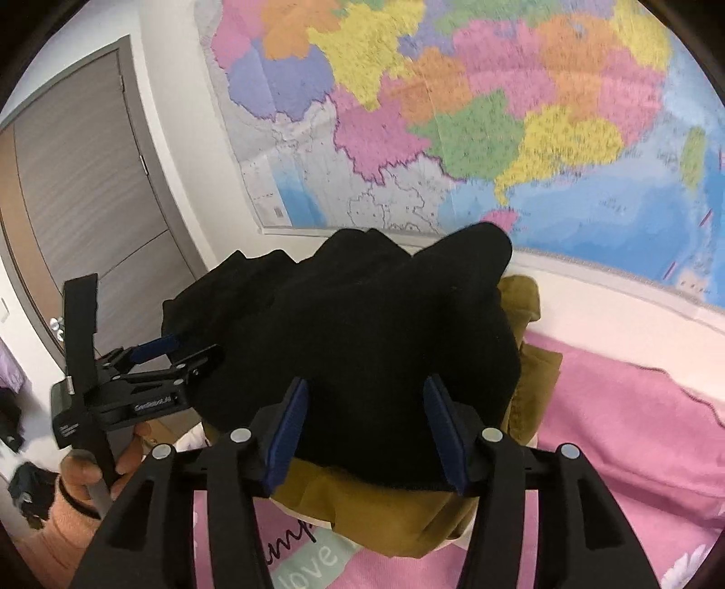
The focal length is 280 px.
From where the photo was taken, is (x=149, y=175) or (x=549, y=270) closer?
(x=549, y=270)

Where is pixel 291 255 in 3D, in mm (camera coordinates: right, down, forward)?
(-126, -97, 484)

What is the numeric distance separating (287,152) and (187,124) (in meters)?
0.488

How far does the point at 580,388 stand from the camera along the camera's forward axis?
0.200m

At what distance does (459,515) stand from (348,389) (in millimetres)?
83

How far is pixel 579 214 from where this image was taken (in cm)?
14.4

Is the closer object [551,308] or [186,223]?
[551,308]

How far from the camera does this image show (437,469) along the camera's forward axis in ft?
0.332

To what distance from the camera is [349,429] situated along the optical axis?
0.119 metres

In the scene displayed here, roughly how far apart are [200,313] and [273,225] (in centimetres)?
25.4

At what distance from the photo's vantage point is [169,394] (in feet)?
0.553

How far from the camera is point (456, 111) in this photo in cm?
16.4

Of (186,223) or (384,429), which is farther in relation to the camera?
(186,223)

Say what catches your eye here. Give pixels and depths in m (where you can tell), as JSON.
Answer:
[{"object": "pink bed", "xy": [635, 408]}, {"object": "mustard garment", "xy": [399, 517], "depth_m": 0.104}]

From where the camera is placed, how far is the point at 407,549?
101 millimetres

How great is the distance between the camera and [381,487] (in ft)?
0.369

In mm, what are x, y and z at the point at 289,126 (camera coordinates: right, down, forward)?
(-93, -235, 294)

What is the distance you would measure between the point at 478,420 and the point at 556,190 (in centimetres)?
16.8
